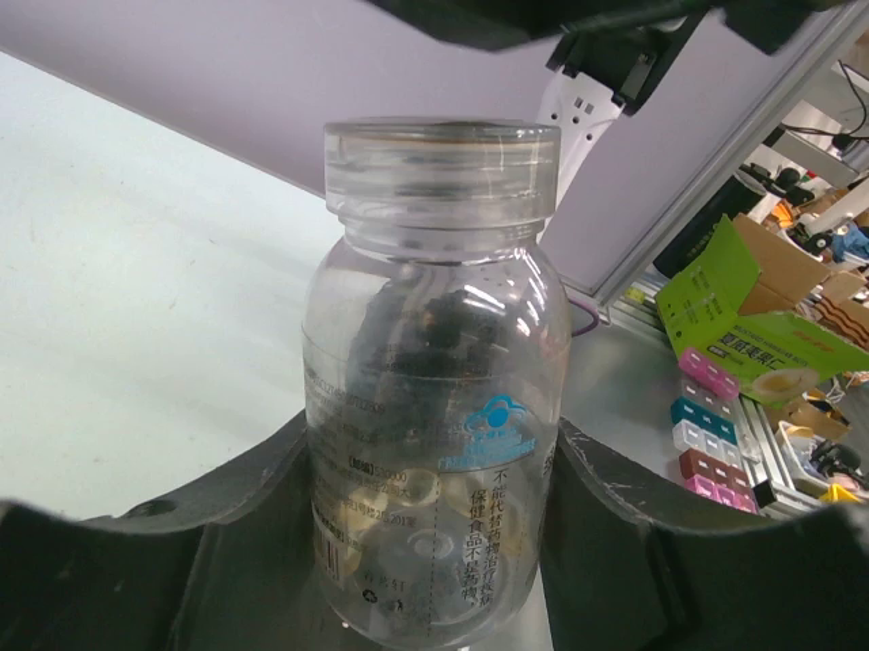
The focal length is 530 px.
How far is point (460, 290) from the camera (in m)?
0.091
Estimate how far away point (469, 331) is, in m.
0.091
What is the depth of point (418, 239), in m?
0.089
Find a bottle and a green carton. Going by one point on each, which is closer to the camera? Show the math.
Bottle: pixel (436, 328), depth ≈ 8.9 cm
Green carton: pixel (728, 305), depth ≈ 73.8 cm
Compare the depths: 8.9 < 73.8
Answer: bottle
